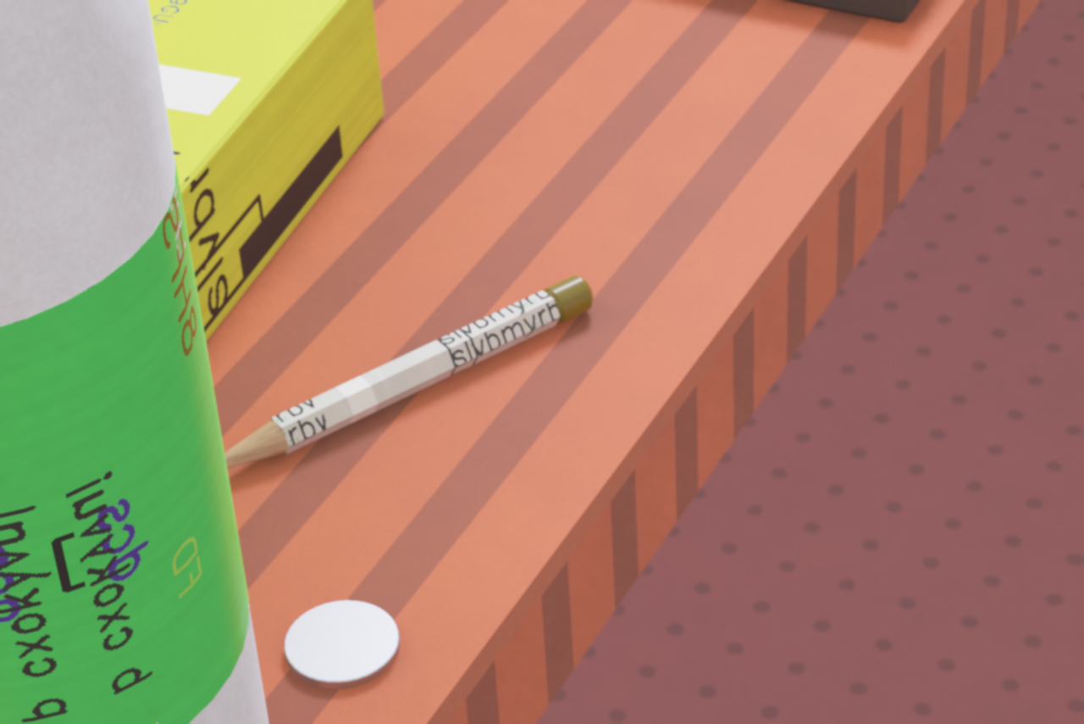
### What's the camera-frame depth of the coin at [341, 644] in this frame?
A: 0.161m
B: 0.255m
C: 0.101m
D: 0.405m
D

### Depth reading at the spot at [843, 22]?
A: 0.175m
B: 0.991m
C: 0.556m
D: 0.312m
C

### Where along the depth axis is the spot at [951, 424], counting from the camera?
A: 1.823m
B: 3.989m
A

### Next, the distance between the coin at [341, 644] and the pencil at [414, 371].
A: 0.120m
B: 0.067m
B

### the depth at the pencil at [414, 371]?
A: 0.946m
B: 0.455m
B

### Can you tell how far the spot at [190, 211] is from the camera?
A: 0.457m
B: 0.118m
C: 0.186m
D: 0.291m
A

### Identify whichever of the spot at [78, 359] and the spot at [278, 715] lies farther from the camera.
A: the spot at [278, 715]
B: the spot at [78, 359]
A

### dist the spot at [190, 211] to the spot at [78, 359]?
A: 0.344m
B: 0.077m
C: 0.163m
C

